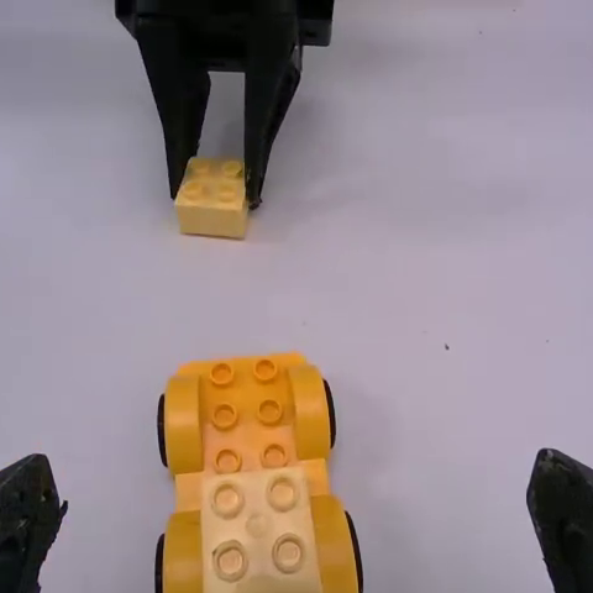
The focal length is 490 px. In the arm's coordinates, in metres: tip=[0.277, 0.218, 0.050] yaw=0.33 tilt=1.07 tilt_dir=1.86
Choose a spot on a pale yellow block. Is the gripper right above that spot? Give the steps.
Pale yellow block: at (210, 203)
Where the gripper would land: (282, 528)
Offset right in the picture: about -0.034 m
Offset up in the picture: about 0.142 m
Picture right, in the arm's axes = (cos(yaw), sin(yaw)) = (cos(0.33), sin(0.33)) = (0.946, 0.324)
Picture up, in the arm's axes = (-sin(yaw), cos(yaw)) = (-0.324, 0.946)
Move = offset right * picture right + offset up * picture up = -0.034 * (0.946, 0.324) + 0.142 * (-0.324, 0.946) = (-0.078, 0.123) m
New position = tip + move = (0.277, 0.218) + (-0.078, 0.123) = (0.199, 0.341) m
Distance to move = sqrt((-0.078)^2 + 0.123^2) = 0.146 m
Lined up (within 0.02 m)? 0.146 >= 0.02, so no
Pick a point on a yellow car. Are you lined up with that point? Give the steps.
Yellow car: at (246, 425)
Where the gripper would land: (282, 528)
Offset right in the picture: about -0.011 m
Offset up in the picture: about 0.036 m
Picture right, in the arm's axes = (cos(yaw), sin(yaw)) = (cos(0.33), sin(0.33)) = (0.946, 0.324)
Picture up, in the arm's axes = (-sin(yaw), cos(yaw)) = (-0.324, 0.946)
Move = offset right * picture right + offset up * picture up = -0.011 * (0.946, 0.324) + 0.036 * (-0.324, 0.946) = (-0.022, 0.030) m
New position = tip + move = (0.277, 0.218) + (-0.022, 0.030) = (0.255, 0.248) m
Distance to move = sqrt((-0.022)^2 + 0.030^2) = 0.037 m
Lined up (within 0.02 m)? 0.037 >= 0.02, so no
